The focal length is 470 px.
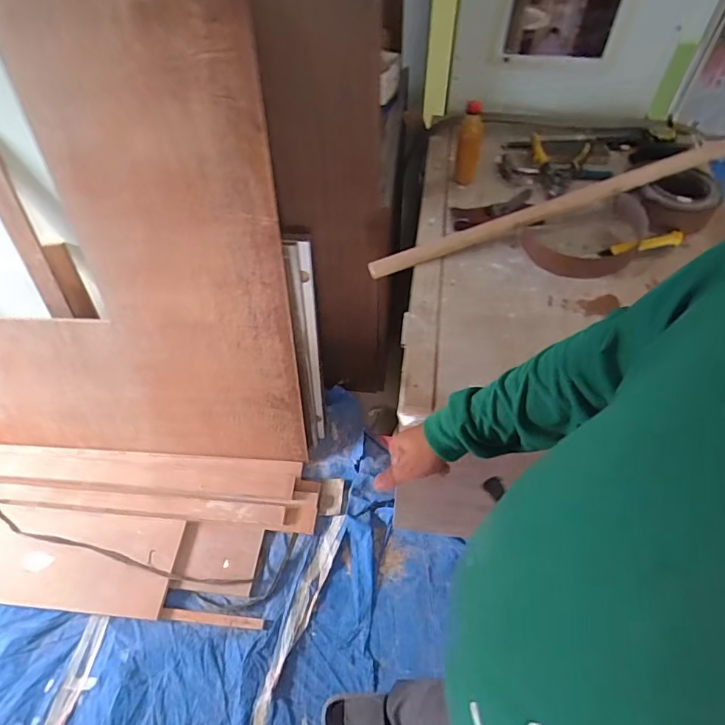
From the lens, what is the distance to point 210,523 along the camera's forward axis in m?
1.365

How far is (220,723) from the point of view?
3.616ft

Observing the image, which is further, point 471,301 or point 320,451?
point 320,451

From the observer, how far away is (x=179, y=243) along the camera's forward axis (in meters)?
1.017

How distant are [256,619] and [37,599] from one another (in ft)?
1.955

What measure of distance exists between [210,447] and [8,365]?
59.2 centimetres

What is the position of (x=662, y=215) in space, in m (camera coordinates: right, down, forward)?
(0.586, -0.288, 0.919)

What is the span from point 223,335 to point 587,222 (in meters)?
0.875

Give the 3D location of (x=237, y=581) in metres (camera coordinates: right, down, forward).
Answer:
(-0.341, 0.595, 1.281)

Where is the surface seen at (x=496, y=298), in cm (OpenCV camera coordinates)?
(25.0, -12.0, 87.8)

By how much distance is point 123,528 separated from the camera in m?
1.349

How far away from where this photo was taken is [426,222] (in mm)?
1012

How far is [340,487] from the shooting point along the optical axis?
4.698 feet

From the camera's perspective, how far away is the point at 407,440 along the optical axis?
23.91 inches

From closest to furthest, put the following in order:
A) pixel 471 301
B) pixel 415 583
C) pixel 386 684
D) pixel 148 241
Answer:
pixel 471 301 → pixel 148 241 → pixel 386 684 → pixel 415 583

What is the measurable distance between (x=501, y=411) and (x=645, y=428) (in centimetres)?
22.4

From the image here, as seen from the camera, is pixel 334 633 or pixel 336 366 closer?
pixel 334 633

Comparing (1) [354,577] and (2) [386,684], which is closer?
(2) [386,684]

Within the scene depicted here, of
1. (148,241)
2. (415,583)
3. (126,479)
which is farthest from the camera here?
(126,479)

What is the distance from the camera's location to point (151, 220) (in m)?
1.006

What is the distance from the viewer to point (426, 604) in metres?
1.246

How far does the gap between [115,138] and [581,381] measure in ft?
3.195

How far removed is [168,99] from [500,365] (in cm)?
75.0
